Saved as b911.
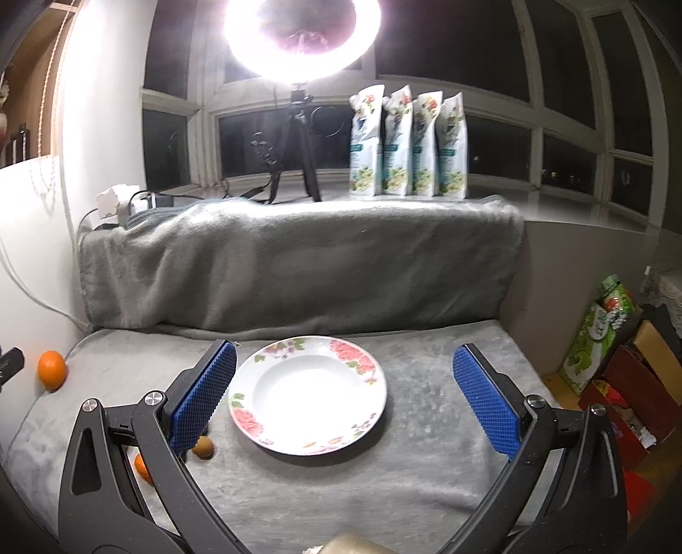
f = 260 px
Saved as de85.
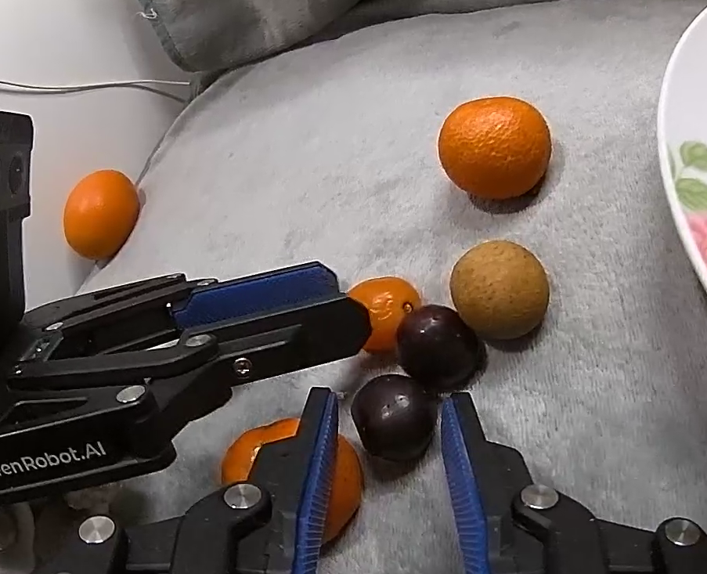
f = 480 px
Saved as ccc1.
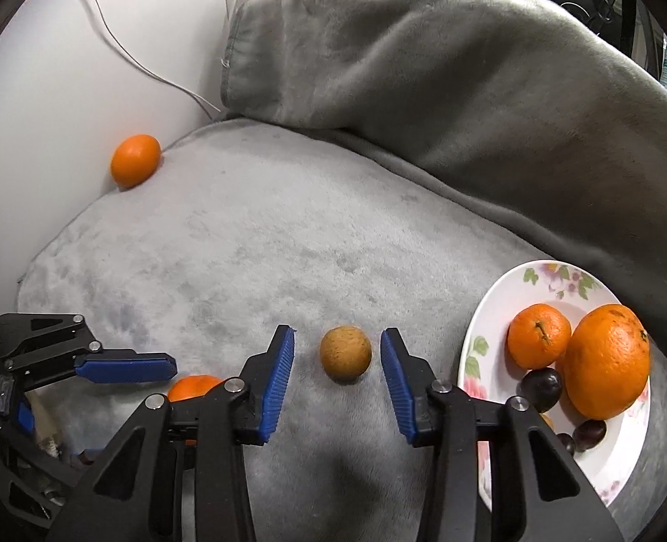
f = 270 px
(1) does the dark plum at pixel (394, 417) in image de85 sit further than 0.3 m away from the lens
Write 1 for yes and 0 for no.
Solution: 0
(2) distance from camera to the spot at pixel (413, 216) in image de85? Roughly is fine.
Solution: Around 0.18 m.
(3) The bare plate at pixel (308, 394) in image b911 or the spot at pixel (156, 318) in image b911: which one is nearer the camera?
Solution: The bare plate at pixel (308, 394) in image b911 sits closer.
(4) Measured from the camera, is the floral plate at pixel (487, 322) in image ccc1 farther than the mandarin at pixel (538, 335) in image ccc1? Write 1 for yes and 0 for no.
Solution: 1
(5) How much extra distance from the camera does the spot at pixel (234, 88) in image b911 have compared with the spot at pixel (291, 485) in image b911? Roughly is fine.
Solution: Estimated 0.67 m.
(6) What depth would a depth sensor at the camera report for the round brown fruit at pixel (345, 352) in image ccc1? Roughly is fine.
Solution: Somewhere near 0.13 m.
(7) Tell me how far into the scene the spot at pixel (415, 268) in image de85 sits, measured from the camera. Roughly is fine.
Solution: That's 0.17 m.
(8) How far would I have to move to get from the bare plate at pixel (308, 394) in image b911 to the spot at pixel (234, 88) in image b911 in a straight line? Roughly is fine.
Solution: About 1.15 m, straight-line.
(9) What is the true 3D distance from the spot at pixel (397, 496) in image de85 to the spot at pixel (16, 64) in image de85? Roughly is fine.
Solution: Just about 0.45 m.
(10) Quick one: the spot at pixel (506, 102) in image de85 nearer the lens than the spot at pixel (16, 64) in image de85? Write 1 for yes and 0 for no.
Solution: 1
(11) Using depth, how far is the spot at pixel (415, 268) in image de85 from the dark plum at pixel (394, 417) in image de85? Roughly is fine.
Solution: Straight line: 0.06 m.
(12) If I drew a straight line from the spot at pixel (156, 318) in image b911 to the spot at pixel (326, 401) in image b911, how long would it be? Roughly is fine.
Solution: Best guess: 0.33 m.
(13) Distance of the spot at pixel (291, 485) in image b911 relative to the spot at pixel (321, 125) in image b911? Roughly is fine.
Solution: Estimated: 1.15 m.
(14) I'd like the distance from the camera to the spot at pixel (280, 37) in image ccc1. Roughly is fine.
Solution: 0.23 m from the camera.
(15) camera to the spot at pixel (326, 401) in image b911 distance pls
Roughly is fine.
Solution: Estimated at 0.28 m.
